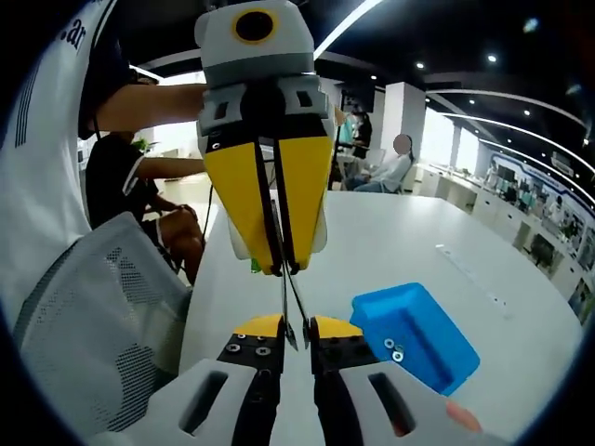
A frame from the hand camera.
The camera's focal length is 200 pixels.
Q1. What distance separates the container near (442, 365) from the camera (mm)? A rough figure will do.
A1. Estimated at 161 mm.

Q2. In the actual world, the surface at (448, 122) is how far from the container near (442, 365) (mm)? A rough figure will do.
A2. I'd say 5692 mm.

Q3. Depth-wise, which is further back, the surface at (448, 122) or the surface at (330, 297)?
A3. The surface at (448, 122).

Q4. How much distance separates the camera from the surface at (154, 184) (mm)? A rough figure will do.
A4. Around 811 mm.

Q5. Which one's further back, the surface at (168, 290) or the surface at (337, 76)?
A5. The surface at (337, 76), by depth.

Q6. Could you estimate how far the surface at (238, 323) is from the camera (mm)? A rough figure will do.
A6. About 230 mm from the camera.

